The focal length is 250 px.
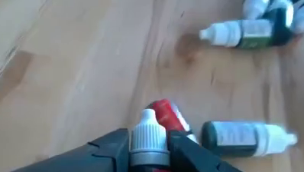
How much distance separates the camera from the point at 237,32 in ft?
0.575

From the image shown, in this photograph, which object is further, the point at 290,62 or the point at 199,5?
the point at 199,5

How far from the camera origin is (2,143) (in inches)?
4.82

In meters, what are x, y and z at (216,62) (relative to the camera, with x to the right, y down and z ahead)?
(0.044, -0.016, 0.178)

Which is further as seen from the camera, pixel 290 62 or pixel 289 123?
pixel 290 62

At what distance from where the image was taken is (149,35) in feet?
0.608

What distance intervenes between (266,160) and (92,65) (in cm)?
11.7

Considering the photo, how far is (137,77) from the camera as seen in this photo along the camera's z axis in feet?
0.529

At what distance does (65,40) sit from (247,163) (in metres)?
0.139

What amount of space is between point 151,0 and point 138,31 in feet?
0.131

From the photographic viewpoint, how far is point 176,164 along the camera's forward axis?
87 mm

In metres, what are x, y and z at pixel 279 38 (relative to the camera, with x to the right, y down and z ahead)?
(0.088, -0.032, 0.184)

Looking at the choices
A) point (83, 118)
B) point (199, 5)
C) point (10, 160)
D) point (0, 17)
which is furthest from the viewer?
point (199, 5)

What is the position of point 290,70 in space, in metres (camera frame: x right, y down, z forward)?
(0.096, -0.011, 0.184)

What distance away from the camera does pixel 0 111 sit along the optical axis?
13.3cm

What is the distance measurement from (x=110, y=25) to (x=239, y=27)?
0.090 meters

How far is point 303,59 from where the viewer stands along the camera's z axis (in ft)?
0.631

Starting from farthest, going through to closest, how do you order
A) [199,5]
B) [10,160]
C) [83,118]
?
[199,5] > [83,118] > [10,160]

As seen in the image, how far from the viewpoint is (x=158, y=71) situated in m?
0.166

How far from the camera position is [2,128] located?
127 millimetres

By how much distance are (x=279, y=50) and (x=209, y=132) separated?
0.346ft

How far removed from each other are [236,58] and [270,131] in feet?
0.220

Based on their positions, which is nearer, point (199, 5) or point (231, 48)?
point (231, 48)
